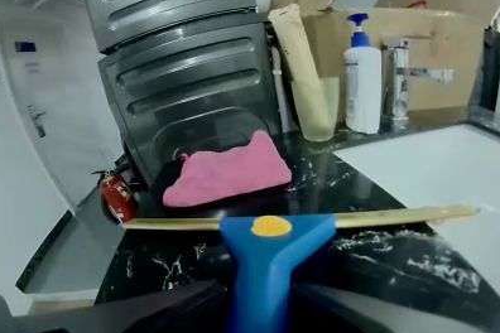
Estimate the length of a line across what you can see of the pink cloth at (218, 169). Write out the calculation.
Real size: about 14.0 cm
Opposite edges: (175, 180), (280, 155)
Size in pixels = sqrt((280 - 175)^2 + (180 - 155)^2) = 108 px
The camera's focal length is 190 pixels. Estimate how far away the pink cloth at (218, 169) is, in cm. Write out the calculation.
Depth = focal length * real size / size in pixels = 190 * 14.0 / 108 = 24.6 cm
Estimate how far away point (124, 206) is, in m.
0.811
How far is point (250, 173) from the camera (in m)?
0.226
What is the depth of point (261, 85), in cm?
52.9
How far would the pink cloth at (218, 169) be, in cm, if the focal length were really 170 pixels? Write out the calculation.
Depth = focal length * real size / size in pixels = 170 * 14.0 / 108 = 22.0 cm
